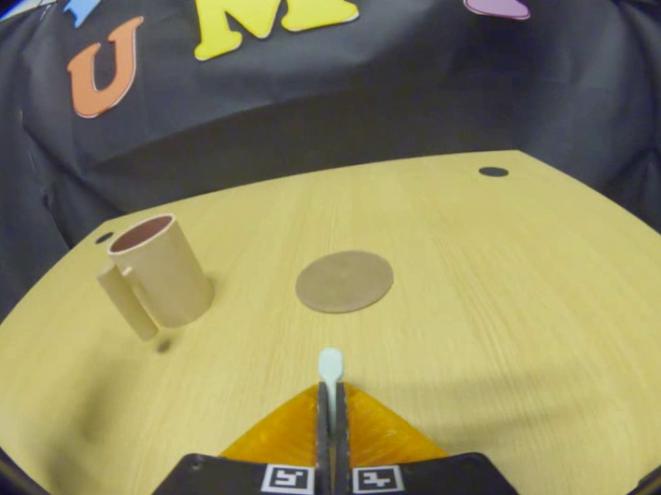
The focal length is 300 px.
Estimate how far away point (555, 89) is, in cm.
39.6
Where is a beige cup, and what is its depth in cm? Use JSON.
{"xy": [161, 272], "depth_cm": 22.7}
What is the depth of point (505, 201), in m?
0.364
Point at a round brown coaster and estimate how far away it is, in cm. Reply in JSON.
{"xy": [344, 281], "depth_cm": 27.9}
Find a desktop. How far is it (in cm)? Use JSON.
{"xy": [529, 304], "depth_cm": 20.5}
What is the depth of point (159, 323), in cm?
25.9
